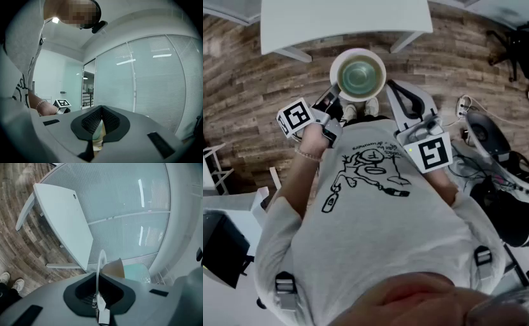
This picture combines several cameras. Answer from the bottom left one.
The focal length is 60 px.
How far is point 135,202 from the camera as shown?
2.364ft

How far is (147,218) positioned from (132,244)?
1.948 ft

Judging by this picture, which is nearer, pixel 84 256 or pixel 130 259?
pixel 84 256

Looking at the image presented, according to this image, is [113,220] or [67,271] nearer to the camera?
[113,220]

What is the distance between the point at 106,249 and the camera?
1.311 meters

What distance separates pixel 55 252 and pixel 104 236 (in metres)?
1.009

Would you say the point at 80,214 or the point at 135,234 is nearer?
the point at 80,214

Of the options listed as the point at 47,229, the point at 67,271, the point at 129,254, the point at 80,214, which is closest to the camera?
the point at 80,214

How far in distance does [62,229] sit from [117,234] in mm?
926

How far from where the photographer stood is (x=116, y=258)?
150.9cm

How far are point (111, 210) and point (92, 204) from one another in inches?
11.74

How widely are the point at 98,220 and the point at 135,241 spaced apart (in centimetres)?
88.5

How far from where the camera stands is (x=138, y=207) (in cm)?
76.0

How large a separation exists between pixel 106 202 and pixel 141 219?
65.1cm

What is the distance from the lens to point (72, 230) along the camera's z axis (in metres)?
0.467

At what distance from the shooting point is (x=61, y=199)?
33.2 cm

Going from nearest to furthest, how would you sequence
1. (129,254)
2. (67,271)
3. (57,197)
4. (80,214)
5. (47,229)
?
(57,197), (80,214), (47,229), (67,271), (129,254)

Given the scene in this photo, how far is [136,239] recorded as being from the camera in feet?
3.708

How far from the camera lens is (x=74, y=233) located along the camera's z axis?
49.8 cm

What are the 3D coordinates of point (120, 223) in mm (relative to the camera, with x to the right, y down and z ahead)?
(331, -358, 945)

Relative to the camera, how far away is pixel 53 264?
2.190ft

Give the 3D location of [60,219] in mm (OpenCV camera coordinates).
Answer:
(-282, -176, 334)

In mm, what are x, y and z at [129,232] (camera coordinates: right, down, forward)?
(525, -230, 1042)
